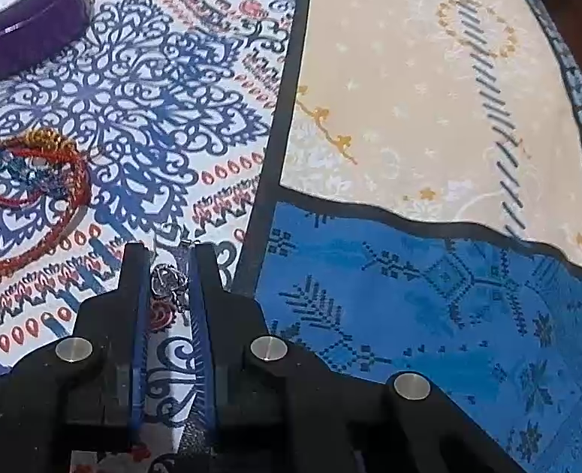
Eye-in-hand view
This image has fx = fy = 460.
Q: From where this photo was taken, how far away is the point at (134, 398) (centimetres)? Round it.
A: It's 8 cm away.
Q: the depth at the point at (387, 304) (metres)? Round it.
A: About 0.14 m from the camera.
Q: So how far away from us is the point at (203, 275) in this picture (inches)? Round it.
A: It's about 4 in away.
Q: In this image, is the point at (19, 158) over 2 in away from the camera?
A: yes
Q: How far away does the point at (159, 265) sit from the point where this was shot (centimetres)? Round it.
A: The depth is 13 cm.
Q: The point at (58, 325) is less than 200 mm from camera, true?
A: yes
